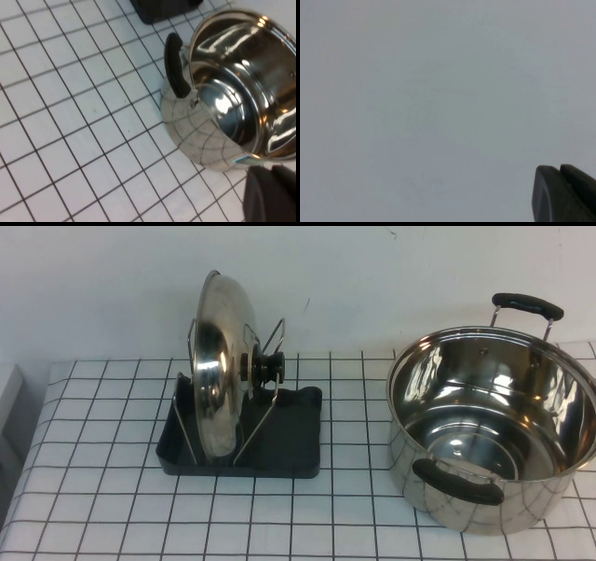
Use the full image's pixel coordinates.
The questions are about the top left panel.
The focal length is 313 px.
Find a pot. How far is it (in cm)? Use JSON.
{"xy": [238, 92], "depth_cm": 51.8}
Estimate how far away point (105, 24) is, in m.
0.515
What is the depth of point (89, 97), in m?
0.463
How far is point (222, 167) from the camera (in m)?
0.462
